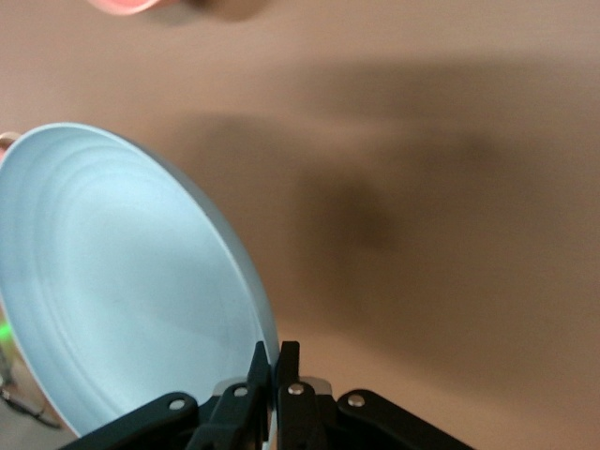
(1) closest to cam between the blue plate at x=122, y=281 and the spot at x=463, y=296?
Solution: blue plate at x=122, y=281
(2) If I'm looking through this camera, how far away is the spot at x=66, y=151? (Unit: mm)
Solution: 159
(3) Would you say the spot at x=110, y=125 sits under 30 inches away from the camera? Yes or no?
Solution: yes
